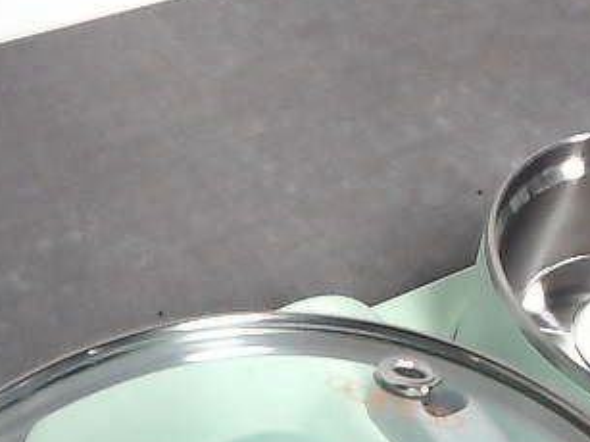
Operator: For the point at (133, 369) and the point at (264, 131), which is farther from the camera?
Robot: the point at (264, 131)
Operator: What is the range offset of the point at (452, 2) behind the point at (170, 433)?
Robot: about 546 mm
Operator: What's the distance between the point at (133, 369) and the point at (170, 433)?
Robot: about 16 mm
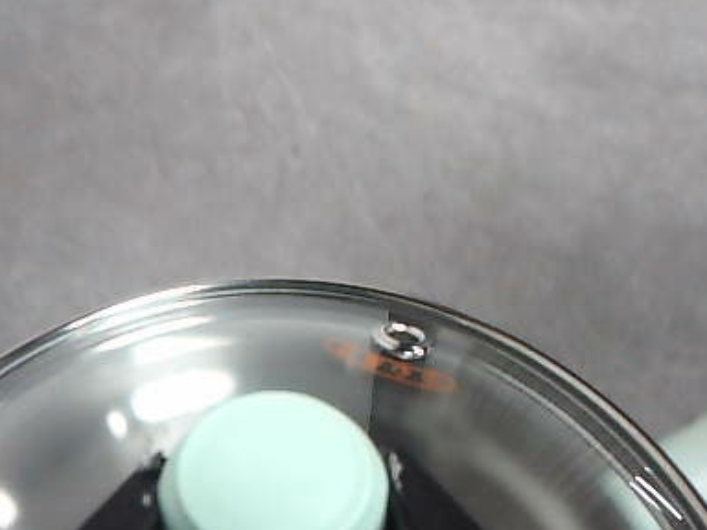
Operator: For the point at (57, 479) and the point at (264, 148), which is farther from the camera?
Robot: the point at (264, 148)
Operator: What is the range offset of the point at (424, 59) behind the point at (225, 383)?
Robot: about 403 mm
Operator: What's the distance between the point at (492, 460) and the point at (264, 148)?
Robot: about 335 mm
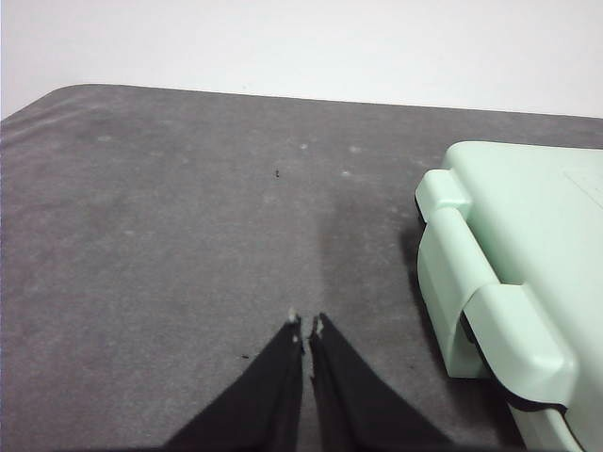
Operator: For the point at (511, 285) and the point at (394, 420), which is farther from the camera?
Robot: the point at (511, 285)
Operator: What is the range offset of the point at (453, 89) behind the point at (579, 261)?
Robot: about 477 mm
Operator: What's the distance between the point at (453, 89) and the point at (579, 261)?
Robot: about 541 mm
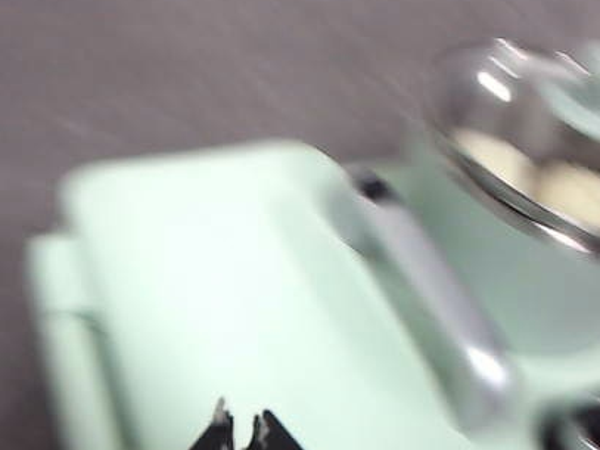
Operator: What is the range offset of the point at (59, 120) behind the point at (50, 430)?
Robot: about 179 mm
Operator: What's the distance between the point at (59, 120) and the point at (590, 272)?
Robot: about 392 mm
